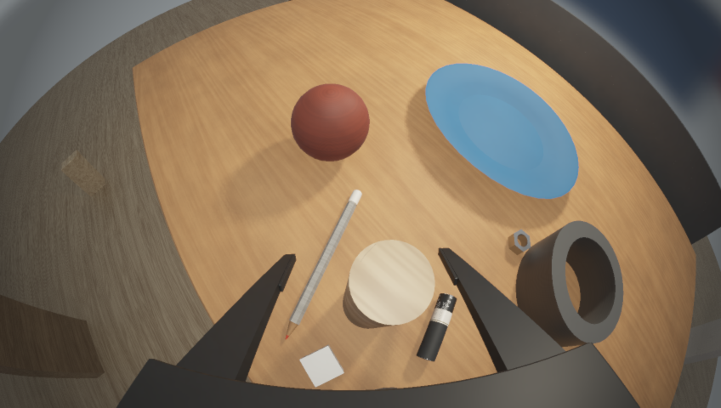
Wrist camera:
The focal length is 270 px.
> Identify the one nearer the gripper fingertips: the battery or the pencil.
the pencil
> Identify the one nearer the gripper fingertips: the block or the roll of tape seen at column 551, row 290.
the block
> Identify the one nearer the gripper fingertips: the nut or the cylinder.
the cylinder
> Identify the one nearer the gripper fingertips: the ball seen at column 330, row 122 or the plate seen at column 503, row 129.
the ball
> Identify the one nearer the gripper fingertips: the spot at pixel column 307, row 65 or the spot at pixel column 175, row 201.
the spot at pixel column 175, row 201
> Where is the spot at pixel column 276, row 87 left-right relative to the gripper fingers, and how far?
left 103mm
